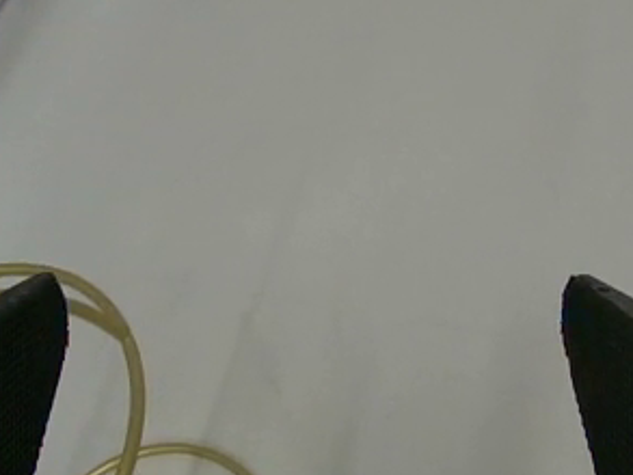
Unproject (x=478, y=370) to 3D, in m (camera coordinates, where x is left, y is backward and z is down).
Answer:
(-0.085, -0.447, 0.069)

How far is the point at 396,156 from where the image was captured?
21.45 inches

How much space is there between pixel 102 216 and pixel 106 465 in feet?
0.595

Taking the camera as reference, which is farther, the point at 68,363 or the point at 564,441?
the point at 68,363

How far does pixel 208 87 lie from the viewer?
2.070 ft

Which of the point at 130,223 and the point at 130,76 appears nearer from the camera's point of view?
the point at 130,223

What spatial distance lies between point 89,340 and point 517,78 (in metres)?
0.323

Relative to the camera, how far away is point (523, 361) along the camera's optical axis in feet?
1.454

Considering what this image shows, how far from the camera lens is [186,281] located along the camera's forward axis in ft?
1.737

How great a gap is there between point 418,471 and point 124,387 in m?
0.179

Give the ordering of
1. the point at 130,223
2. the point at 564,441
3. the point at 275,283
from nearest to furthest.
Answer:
the point at 564,441, the point at 275,283, the point at 130,223

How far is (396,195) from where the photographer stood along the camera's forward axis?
0.527 meters

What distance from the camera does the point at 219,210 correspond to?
0.556 m

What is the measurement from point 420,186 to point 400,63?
114 millimetres

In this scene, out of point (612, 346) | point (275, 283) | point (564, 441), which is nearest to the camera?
point (612, 346)

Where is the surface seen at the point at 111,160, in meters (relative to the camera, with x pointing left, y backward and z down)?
(0.148, -0.610, -0.056)

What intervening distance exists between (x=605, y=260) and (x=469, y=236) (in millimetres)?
78

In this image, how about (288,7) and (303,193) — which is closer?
(303,193)

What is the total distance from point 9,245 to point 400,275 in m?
0.278

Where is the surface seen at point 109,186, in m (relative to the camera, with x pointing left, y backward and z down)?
(0.146, -0.595, -0.036)

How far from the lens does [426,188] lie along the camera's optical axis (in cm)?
52.5

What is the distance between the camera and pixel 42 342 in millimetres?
138

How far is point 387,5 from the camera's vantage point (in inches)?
24.95
